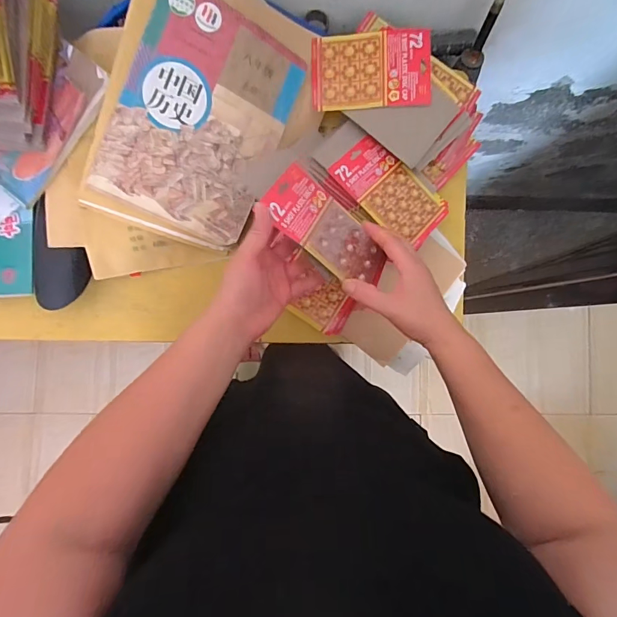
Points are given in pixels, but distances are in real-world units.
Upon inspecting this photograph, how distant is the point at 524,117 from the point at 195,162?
0.715 metres

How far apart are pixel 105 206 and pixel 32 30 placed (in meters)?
0.196

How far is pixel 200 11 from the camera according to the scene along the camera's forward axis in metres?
0.459

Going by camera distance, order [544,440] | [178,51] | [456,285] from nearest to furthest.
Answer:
[544,440]
[178,51]
[456,285]

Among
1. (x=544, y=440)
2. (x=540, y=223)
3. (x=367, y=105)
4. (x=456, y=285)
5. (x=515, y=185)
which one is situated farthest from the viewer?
(x=540, y=223)

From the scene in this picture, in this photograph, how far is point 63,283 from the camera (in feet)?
1.695

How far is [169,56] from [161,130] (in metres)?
0.082

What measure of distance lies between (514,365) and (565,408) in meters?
0.259

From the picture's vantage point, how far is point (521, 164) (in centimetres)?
106.7

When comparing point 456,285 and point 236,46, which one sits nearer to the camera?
point 236,46

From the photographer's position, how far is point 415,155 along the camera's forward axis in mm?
525

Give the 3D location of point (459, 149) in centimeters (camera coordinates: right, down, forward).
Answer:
(21.1, -22.2, 55.5)

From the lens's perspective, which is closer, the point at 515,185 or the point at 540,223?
the point at 515,185

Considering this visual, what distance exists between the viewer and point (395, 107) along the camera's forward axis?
0.515 meters

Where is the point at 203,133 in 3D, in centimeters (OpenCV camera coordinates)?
(-12.7, -21.3, 49.1)

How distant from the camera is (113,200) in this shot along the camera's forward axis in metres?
0.496

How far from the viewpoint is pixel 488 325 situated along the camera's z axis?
4.434 feet

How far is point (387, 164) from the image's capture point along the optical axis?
0.536 metres

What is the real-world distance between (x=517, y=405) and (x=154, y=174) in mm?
465

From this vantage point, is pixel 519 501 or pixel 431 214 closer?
pixel 519 501

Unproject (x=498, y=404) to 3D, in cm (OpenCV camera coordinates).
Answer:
(17.1, 8.5, 35.8)

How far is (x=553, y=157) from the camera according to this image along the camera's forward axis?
1026 mm

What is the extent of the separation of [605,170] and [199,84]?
1126mm
